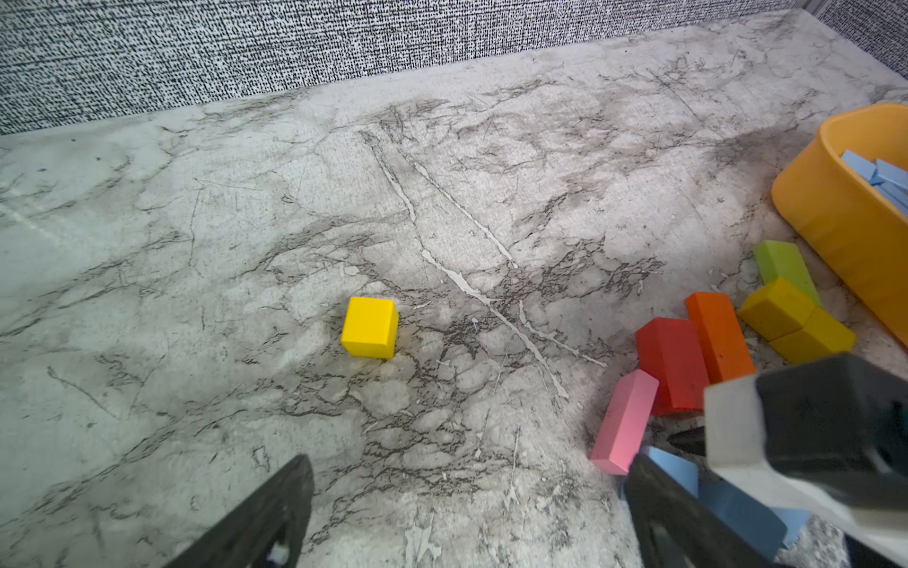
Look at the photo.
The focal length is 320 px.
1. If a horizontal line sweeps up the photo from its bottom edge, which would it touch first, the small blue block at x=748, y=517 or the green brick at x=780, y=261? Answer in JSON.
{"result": "the small blue block"}
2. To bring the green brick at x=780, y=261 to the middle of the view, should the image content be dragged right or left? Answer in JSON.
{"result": "left"}
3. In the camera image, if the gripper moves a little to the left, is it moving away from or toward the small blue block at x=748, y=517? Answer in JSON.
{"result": "away from"}
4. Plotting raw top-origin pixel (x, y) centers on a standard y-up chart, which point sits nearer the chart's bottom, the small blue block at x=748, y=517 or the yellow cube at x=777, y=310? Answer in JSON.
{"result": "the yellow cube"}
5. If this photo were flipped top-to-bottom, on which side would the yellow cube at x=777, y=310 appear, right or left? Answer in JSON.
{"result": "right"}
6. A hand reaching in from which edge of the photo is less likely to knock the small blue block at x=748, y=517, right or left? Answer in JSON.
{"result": "left"}
